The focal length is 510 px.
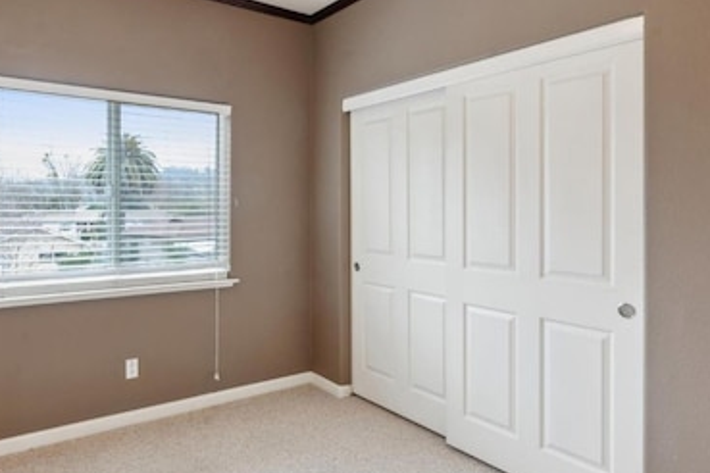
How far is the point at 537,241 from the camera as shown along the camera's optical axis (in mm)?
2640

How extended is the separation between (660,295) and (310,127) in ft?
8.04

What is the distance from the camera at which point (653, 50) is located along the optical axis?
219cm

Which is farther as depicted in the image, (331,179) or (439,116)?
(331,179)

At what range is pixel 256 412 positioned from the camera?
133 inches

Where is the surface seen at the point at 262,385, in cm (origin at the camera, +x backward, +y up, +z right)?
(-369, -106, -69)

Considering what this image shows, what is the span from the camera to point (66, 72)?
265 cm

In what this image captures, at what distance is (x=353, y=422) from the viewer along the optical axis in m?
3.35

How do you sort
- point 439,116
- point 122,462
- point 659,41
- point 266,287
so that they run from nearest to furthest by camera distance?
point 659,41 → point 122,462 → point 439,116 → point 266,287

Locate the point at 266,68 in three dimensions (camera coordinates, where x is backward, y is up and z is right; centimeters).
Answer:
(-358, 122, -66)

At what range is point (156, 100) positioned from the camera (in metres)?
3.02

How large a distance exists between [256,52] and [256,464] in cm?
264

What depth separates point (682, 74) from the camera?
6.99ft

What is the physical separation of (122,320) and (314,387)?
157 cm

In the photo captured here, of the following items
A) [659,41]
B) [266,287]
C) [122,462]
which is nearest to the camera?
[659,41]

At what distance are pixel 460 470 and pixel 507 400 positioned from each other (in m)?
0.43

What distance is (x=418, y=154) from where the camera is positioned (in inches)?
127

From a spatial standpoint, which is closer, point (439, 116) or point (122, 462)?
point (122, 462)

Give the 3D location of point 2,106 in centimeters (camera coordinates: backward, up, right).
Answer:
(-246, 71, -192)

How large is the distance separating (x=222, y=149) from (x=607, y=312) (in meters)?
2.37

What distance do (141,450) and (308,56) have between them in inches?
115

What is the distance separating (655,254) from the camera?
7.39ft
